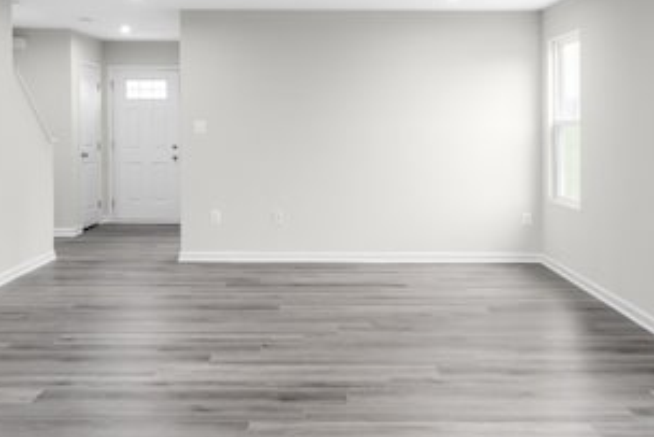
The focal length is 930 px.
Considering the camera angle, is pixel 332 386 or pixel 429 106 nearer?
pixel 332 386

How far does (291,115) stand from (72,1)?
7.27 feet

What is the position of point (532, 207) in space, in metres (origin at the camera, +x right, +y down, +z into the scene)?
(1.96, -0.10, 8.89)

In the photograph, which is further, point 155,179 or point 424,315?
point 155,179

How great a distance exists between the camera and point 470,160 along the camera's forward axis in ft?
29.0

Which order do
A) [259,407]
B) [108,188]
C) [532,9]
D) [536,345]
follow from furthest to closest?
1. [108,188]
2. [532,9]
3. [536,345]
4. [259,407]

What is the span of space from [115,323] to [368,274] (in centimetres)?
275

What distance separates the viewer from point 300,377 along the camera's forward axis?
466cm

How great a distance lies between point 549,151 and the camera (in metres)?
8.61

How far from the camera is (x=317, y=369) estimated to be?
4834 millimetres

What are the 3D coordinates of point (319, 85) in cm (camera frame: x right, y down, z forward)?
(-7, -126, 875)

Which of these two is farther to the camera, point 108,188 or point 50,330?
point 108,188

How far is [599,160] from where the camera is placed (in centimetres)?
704

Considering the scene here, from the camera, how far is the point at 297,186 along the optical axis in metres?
8.82

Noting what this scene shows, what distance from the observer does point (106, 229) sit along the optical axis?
11.7 metres

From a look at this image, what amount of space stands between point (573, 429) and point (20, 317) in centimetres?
388

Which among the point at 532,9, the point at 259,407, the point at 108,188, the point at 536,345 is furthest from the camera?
the point at 108,188

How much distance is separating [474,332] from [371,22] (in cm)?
395

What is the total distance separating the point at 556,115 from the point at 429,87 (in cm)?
120

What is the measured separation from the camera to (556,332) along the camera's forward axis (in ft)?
18.8

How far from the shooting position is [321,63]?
873 cm

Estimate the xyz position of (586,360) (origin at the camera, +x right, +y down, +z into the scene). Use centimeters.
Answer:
(140, 77, 503)

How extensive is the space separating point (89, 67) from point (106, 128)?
956 millimetres
